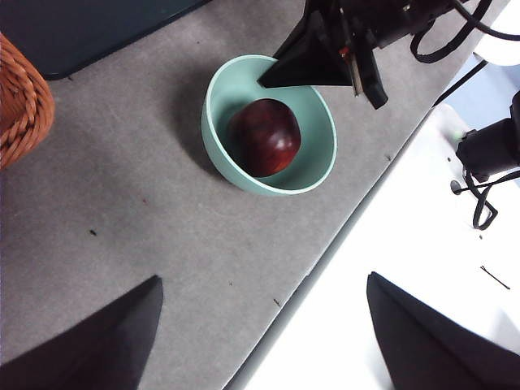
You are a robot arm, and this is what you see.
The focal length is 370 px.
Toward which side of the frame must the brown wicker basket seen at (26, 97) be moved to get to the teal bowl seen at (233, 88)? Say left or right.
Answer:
Right.
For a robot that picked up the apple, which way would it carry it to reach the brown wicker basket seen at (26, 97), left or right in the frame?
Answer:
Left.
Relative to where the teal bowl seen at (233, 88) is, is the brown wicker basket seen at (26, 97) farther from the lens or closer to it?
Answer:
Closer.
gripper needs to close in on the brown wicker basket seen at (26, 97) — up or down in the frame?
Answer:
Up.
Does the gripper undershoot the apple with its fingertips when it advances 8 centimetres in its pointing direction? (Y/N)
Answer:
Y.
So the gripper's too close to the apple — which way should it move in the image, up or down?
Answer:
Down.
